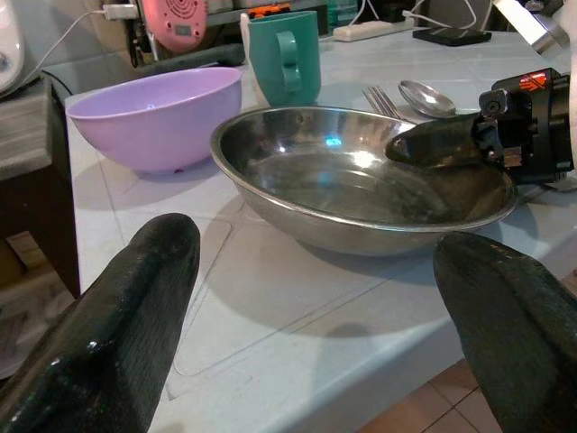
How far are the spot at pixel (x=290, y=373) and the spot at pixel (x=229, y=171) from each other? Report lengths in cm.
8.9 centimeters.

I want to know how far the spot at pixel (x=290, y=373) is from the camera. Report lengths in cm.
14.3 centimeters.

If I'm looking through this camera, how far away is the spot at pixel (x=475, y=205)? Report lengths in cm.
19.4 centimeters.

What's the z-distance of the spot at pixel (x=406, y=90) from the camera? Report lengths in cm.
35.4 centimeters.

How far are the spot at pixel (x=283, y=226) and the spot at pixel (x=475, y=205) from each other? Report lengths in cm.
10.6 centimeters.

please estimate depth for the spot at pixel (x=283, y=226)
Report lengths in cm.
16.8 centimeters.

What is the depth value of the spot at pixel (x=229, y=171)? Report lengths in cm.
16.4 centimeters.

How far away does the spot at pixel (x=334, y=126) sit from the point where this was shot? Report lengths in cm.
26.6 centimeters.

